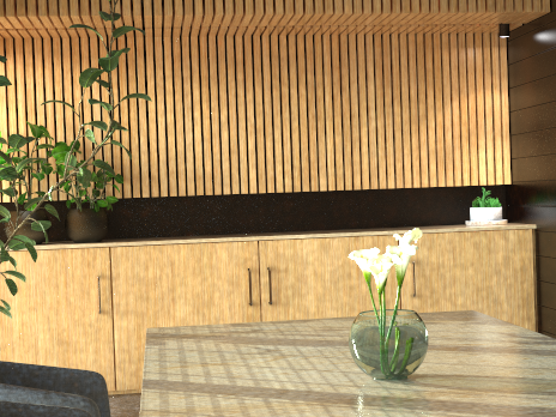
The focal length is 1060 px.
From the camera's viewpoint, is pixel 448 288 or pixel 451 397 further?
pixel 448 288

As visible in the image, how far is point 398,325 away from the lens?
3.77 metres

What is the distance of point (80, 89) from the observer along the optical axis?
950 cm

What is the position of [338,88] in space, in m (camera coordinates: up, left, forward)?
(1.10, -0.56, 9.73)

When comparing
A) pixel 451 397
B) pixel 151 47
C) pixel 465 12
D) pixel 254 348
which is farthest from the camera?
pixel 151 47

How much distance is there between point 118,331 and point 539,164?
3882mm

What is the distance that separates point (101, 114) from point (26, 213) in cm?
124

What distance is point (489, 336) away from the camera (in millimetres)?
4868

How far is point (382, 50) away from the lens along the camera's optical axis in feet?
32.2

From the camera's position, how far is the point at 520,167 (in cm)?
966

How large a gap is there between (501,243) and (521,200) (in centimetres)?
60

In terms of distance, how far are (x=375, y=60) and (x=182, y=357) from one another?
5677 mm

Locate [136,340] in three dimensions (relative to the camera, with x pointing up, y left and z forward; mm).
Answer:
(-1106, 1182, 8941)

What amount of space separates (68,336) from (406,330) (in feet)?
18.4

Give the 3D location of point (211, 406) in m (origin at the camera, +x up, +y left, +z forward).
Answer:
(-0.65, 0.22, 3.50)

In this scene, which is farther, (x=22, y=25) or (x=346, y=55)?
(x=346, y=55)

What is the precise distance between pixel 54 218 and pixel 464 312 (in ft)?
16.0

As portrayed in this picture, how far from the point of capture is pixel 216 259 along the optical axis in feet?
29.5

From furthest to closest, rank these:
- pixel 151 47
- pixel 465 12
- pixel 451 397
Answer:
1. pixel 151 47
2. pixel 465 12
3. pixel 451 397

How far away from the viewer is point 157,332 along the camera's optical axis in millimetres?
5530

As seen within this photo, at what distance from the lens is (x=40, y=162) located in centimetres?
944

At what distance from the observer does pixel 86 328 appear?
8892 millimetres
